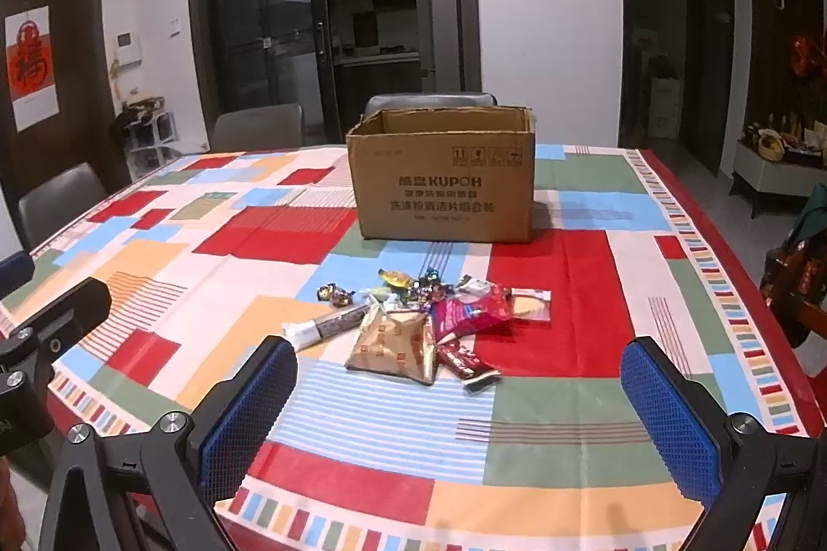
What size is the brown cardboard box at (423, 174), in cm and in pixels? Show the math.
True size ≈ 22.7 cm
Opposite edges: (351, 174), (533, 174)
Size in pixels = 533 - 351 = 182 px
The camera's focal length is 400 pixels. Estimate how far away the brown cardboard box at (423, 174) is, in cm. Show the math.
Depth = focal length * true size / size in pixels = 400 * 22.7 / 182 = 49.9 cm
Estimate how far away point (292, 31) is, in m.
1.695
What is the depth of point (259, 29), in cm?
170.7
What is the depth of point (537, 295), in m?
0.414
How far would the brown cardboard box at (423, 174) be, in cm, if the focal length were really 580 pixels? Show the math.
Depth = focal length * true size / size in pixels = 580 * 22.7 / 182 = 72.3 cm
